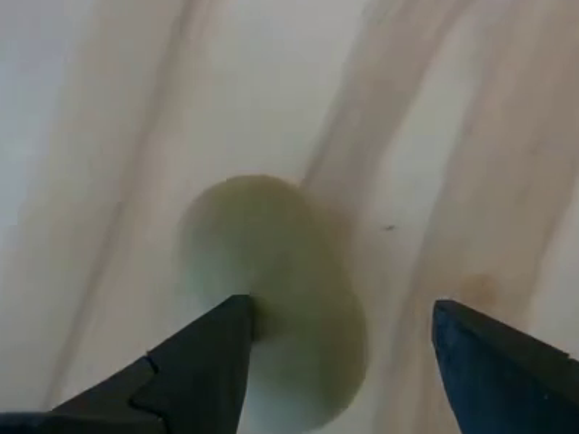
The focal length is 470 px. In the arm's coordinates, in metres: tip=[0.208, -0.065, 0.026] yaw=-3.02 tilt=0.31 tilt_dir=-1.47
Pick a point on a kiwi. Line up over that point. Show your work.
Kiwi: at (273, 304)
Where the gripper would land: (343, 317)
Offset right in the image ~ -0.016 m
Offset up in the image ~ 0.004 m
Image right, in the arm's axes = (cos(yaw), sin(yaw)) = (cos(-3.02), sin(-3.02)) = (-0.993, -0.121)
Image up, in the arm's axes = (-sin(yaw), cos(yaw)) = (0.121, -0.993)
Move = offset right * image right + offset up * image up = -0.016 * (-0.993, -0.121) + 0.004 * (0.121, -0.993) = (0.016, -0.002) m
Goal = tip + move = (0.208, -0.065) + (0.016, -0.002) = (0.224, -0.067) m
Length of the move = sqrt(0.016**2 + (-0.002)**2) = 0.016 m
Already lined up (within 0.02 m)? 0.016 < 0.02, so yes
